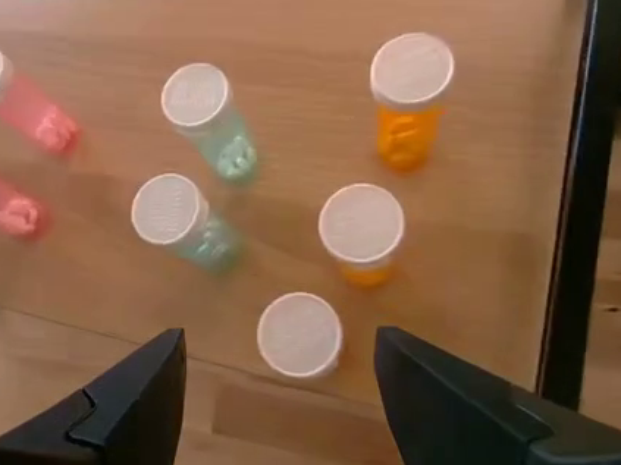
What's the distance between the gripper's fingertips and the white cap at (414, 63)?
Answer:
107 mm
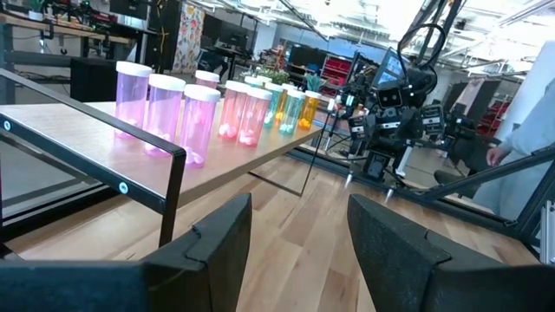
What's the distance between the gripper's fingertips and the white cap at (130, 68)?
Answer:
200 mm
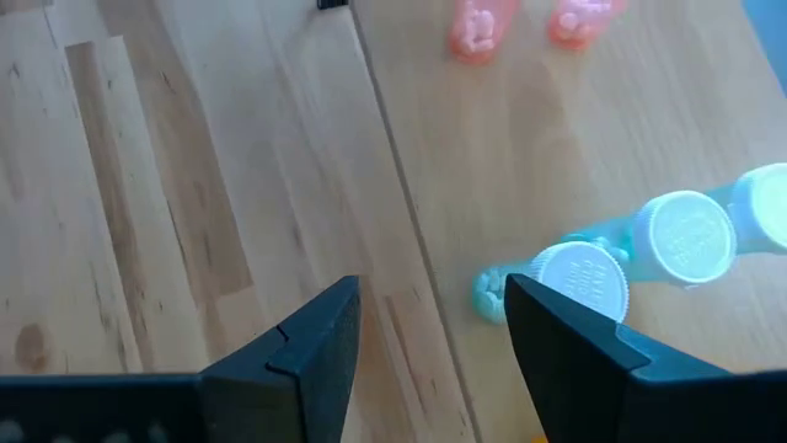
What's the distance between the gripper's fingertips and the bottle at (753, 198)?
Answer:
95 mm
